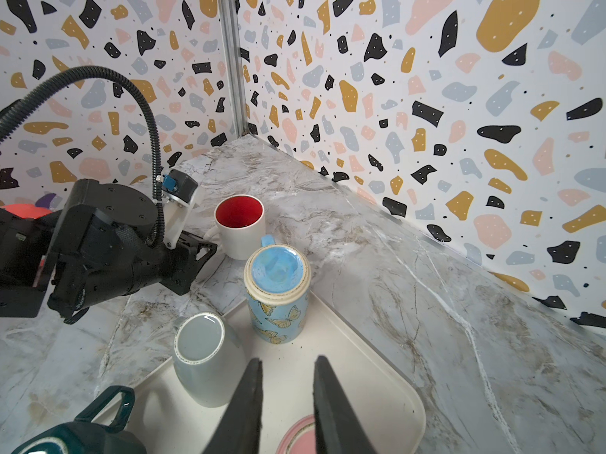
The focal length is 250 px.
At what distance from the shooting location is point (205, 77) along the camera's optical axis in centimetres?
67.2

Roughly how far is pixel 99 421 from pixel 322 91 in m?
0.636

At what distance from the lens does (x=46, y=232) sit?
231 mm

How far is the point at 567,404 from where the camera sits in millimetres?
345

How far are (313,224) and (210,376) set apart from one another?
33.3 cm

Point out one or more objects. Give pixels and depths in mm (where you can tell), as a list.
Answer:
- pink upside-down mug (297,437)
- cream tray (363,373): 347 mm

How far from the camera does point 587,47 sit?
31.2 cm

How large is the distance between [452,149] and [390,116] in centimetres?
12.4

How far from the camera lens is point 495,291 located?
45.4 centimetres

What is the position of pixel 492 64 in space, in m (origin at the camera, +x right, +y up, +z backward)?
(0.263, 0.212, -0.369)

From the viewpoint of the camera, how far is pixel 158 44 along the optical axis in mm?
563

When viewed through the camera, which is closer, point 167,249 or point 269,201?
point 167,249

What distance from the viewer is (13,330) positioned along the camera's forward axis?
35.3cm

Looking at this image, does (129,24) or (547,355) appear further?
(129,24)

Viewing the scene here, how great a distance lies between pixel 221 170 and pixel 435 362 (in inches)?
22.74

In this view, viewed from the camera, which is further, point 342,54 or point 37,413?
point 342,54

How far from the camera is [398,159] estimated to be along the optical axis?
52.5 centimetres

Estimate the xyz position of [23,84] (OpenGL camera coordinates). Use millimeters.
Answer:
(-518, 246, -438)
